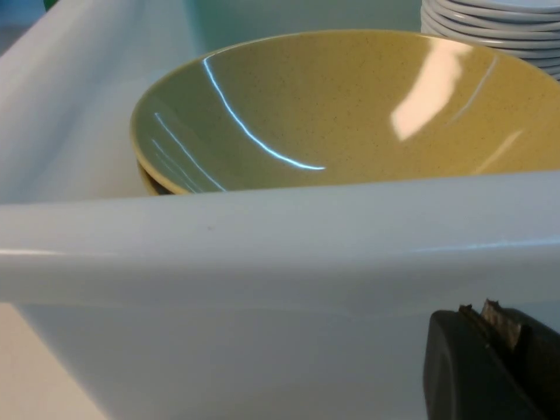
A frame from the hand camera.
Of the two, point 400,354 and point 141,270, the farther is point 400,354.
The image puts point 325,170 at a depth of 34 centimeters.
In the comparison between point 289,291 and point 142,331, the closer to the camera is point 289,291.
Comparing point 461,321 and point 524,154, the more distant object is point 524,154.
